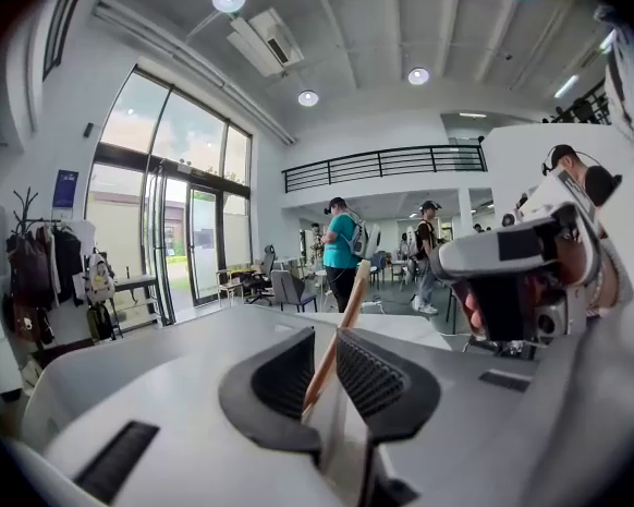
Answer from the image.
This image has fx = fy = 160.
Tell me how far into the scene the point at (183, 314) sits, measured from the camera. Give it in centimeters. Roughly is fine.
255
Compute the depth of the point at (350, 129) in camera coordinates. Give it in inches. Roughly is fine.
177
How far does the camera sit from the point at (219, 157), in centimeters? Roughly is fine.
345
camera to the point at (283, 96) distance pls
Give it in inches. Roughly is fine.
161
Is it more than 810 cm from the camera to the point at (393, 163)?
no
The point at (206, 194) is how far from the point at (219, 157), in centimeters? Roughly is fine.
112
